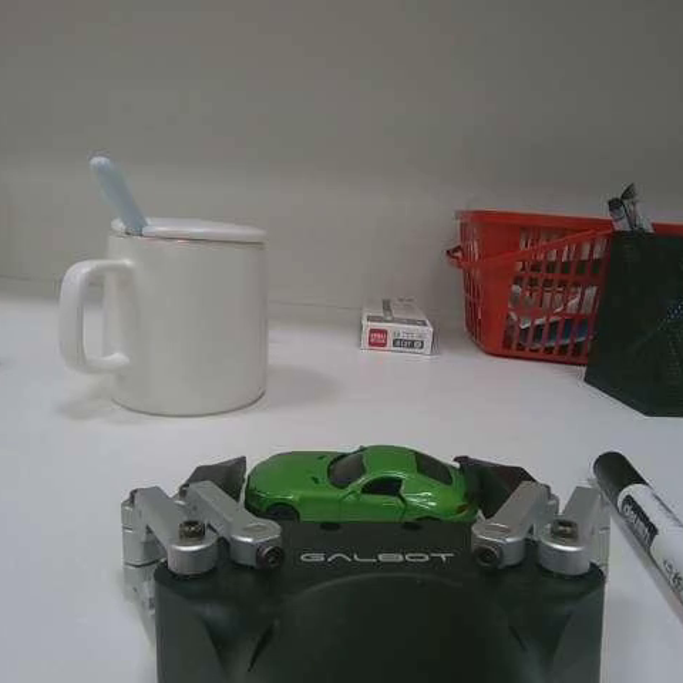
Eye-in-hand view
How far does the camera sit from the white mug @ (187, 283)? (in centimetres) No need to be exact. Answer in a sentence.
The white mug @ (187, 283) lies at roughly 27 cm from the camera.

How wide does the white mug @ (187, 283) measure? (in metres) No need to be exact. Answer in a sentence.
From the image, the width of the white mug @ (187, 283) is estimated at 0.10 m.

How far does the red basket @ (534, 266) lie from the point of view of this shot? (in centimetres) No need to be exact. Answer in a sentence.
In this image, the depth of the red basket @ (534, 266) is roughly 42 cm.

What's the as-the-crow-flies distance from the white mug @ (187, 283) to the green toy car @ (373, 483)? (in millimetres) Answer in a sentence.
Measured in 3D, the distance from the white mug @ (187, 283) to the green toy car @ (373, 483) is 140 mm.

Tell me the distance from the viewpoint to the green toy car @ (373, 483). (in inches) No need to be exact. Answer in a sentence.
The depth of the green toy car @ (373, 483) is 7 in.

